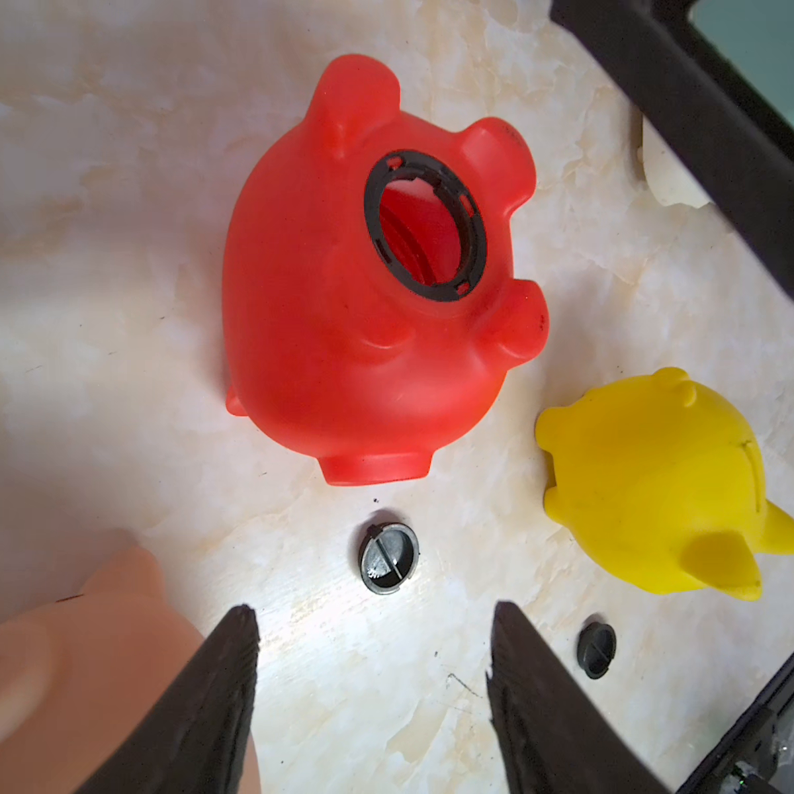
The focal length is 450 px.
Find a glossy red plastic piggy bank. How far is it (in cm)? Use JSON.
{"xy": [384, 318], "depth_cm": 11.3}
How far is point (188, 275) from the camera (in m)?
0.18
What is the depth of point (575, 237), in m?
0.30
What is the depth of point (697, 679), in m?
0.42
